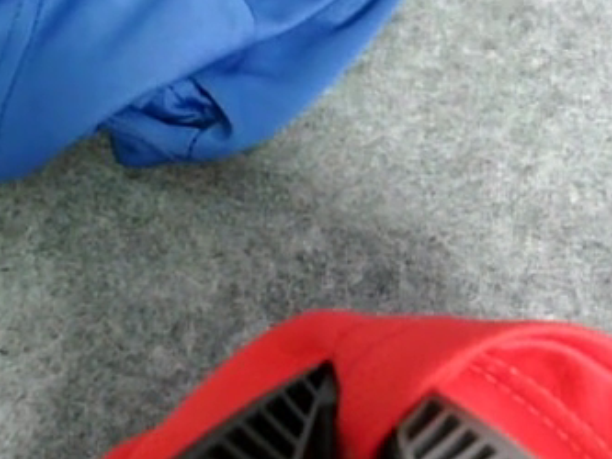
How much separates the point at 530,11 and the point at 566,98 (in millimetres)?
32

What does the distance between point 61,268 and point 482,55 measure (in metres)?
0.144

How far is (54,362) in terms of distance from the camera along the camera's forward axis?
0.759ft

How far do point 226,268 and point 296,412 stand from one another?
0.403 ft

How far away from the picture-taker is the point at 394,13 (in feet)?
0.882

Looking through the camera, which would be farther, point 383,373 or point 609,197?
point 609,197

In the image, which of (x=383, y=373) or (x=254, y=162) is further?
(x=254, y=162)

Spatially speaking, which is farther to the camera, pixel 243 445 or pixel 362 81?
pixel 362 81

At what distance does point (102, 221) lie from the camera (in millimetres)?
244

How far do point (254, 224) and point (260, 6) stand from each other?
66 mm

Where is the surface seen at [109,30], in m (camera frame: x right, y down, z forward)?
(-0.054, -0.055, 0.239)

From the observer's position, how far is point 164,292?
0.781 ft

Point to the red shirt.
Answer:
[576, 406]

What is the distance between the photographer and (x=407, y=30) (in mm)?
268

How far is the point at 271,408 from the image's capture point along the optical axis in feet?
0.396

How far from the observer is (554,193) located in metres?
0.254

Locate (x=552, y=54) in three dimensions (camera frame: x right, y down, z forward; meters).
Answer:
(0.080, -0.057, 0.268)

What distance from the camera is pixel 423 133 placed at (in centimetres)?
25.8
